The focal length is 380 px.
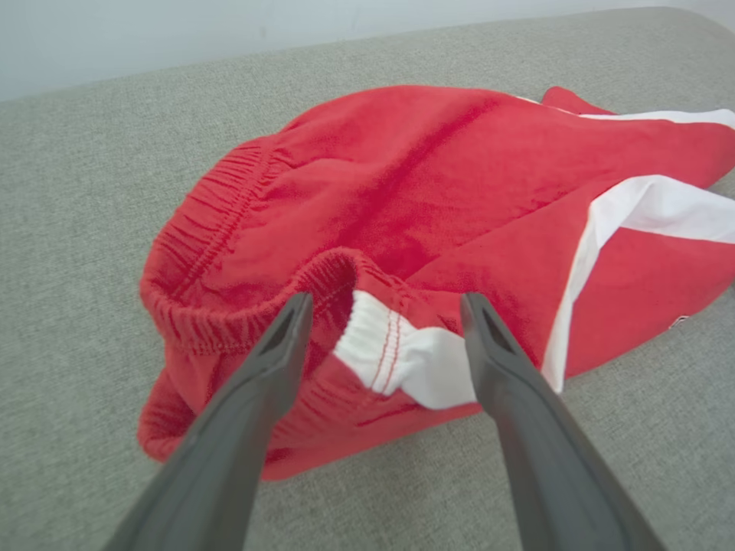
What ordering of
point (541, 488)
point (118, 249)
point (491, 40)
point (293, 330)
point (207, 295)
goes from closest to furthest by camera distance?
point (541, 488), point (293, 330), point (207, 295), point (118, 249), point (491, 40)

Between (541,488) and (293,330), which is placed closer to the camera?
(541,488)

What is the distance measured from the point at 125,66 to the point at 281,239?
348mm

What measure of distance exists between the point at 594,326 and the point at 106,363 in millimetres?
182

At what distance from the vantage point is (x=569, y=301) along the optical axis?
120mm

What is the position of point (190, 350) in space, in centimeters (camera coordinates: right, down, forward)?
(-4.9, 2.1, 10.5)

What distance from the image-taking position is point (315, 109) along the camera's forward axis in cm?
15.4

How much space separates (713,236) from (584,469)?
174mm

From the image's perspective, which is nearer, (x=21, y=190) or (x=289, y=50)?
(x=21, y=190)

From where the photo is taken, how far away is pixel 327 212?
0.409 feet

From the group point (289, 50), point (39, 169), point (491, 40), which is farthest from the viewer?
point (491, 40)

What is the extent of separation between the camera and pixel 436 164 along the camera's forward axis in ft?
0.519

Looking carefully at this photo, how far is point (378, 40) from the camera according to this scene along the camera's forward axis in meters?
0.265

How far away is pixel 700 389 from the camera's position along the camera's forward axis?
0.156m

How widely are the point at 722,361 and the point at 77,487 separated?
26.1 centimetres

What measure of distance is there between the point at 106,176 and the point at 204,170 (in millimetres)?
44

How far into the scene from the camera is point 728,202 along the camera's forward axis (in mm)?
160

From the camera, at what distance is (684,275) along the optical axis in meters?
0.154

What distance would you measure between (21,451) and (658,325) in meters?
0.240

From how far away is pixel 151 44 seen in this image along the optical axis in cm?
33.5

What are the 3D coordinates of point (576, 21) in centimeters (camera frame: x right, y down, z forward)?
(19.7, -23.9, 32.9)

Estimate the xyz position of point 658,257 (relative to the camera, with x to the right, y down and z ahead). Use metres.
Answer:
(0.127, -0.008, 0.155)

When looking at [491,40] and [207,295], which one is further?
[491,40]
